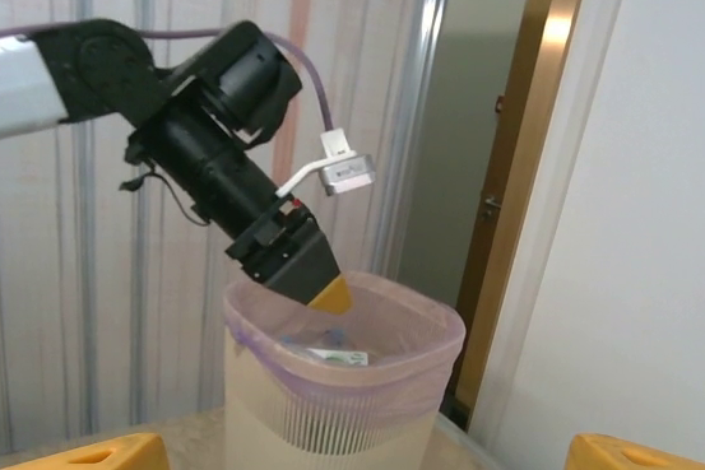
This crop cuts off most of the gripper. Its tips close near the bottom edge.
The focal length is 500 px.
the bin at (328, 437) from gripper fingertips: 41 centimeters
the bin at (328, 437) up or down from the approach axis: down
